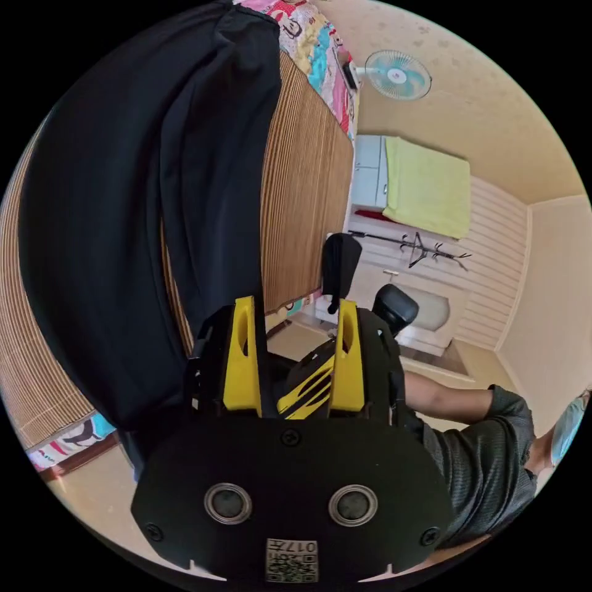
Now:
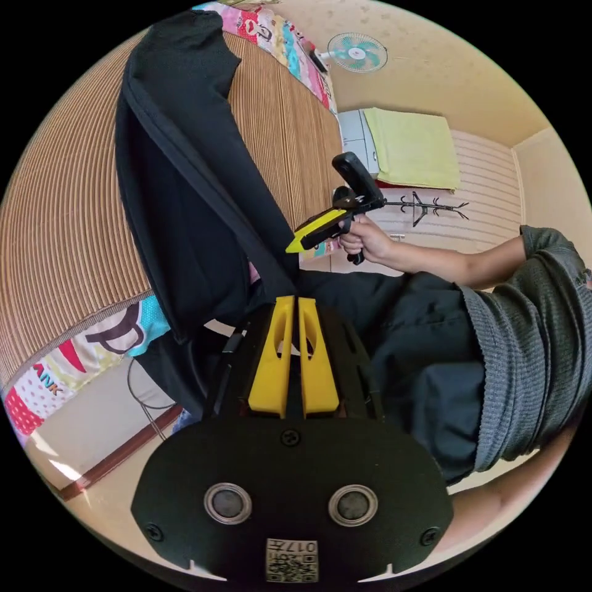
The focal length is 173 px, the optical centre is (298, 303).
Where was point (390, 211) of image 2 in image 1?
[389, 247]
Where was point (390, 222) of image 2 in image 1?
[387, 257]
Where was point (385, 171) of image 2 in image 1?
[393, 207]
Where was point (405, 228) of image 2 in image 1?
[400, 266]
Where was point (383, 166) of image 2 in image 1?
[392, 201]
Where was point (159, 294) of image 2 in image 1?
[102, 412]
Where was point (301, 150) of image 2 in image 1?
[294, 189]
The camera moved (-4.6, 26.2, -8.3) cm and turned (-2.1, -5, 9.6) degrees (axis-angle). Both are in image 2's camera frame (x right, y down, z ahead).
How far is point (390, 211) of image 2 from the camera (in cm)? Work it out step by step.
In image 1: (389, 247)
Lens distortion: too large to triangulate
Depth by eye: about 205.2 cm
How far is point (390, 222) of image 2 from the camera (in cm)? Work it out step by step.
In image 1: (387, 257)
Lens distortion: too large to triangulate
Depth by eye: about 212.8 cm
